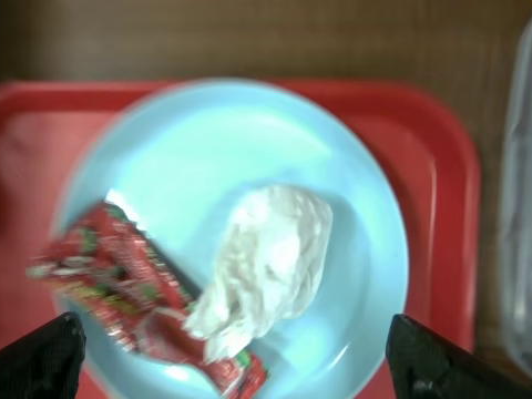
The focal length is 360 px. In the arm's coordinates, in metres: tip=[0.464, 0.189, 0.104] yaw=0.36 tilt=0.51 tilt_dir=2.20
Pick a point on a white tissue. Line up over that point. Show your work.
White tissue: pixel (268, 264)
Going straight down, the gripper lands at: (260, 278)
Offset right in the image ~ 0.004 m
Offset up in the image ~ 0.007 m
Image right, in the arm's axes = (cos(yaw), sin(yaw)) = (cos(0.36), sin(0.36)) = (0.936, 0.352)
Image up, in the arm's axes = (-sin(yaw), cos(yaw)) = (-0.352, 0.936)
Move = offset right * image right + offset up * image up = 0.004 * (0.936, 0.352) + 0.007 * (-0.352, 0.936) = (0.001, 0.008) m
Goal = tip + move = (0.464, 0.189) + (0.001, 0.008) = (0.465, 0.197) m
Length of the move = sqrt(0.001**2 + 0.008**2) = 0.008 m
Lined up already (within 0.02 m)? 0.008 < 0.02, so yes
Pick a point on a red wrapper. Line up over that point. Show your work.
Red wrapper: pixel (99, 266)
Going straight down, the gripper lands at: (260, 278)
Offset right in the image ~ -0.090 m
Offset up in the image ~ 0.003 m
Image right, in the arm's axes = (cos(yaw), sin(yaw)) = (cos(0.36), sin(0.36)) = (0.936, 0.352)
Image up, in the arm's axes = (-sin(yaw), cos(yaw)) = (-0.352, 0.936)
Move = offset right * image right + offset up * image up = -0.090 * (0.936, 0.352) + 0.003 * (-0.352, 0.936) = (-0.085, -0.029) m
Goal = tip + move = (0.464, 0.189) + (-0.085, -0.029) = (0.379, 0.160) m
Length of the move = sqrt((-0.085)**2 + (-0.029)**2) = 0.090 m
Lined up already (within 0.02 m)? 0.090 >= 0.02, so no
